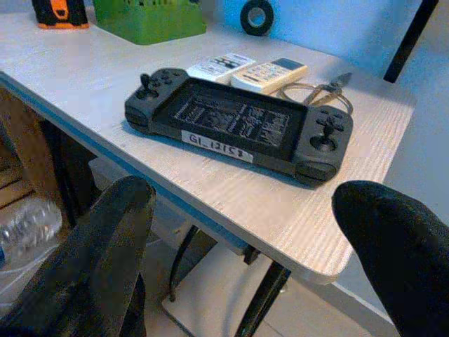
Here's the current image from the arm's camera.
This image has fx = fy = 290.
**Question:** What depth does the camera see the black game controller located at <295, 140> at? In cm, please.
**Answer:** Depth: 24.6 cm.

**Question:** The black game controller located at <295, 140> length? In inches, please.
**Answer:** around 7.9 in

